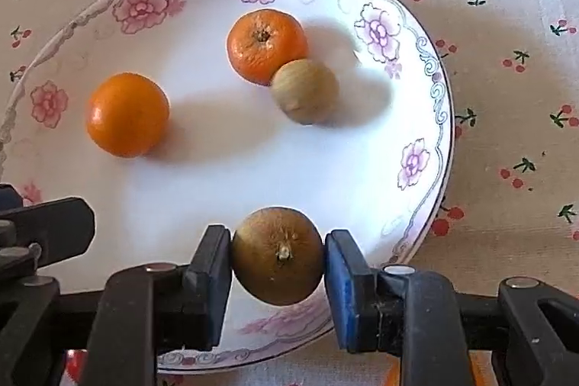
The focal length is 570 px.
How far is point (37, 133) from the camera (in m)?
0.239
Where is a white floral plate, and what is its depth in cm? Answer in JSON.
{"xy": [368, 173], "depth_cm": 21.3}
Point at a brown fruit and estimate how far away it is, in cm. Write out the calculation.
Position in the image: (275, 246)
Edges: (277, 207), (277, 305)
Span in the image = 305 - 207 = 98 px
Real span ≈ 2.4 cm
Distance = focal length * real span / span in the image = 570 * 2.4 / 98 = 14.0 cm
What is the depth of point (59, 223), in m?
0.160
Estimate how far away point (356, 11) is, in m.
0.240
